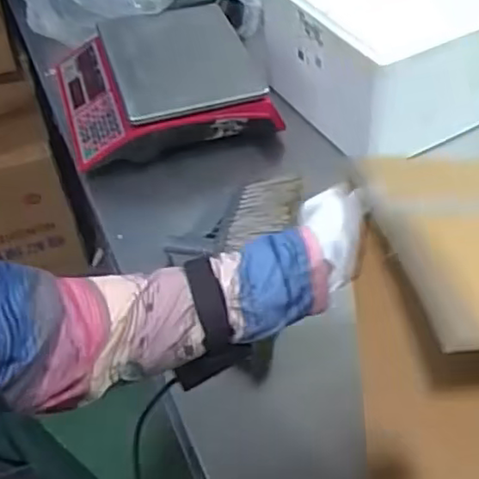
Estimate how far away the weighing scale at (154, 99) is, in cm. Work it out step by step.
Edge pixels: (61, 105), (261, 62)
True size ≈ 34.5 cm
Apparent size = √((261 − 61)² + (105 − 62)²) = 205 px
Focal length ≈ 650 px
Depth = focal length × true size ÷ apparent size = 650 × 34.5 ÷ 205 = 109.4 cm
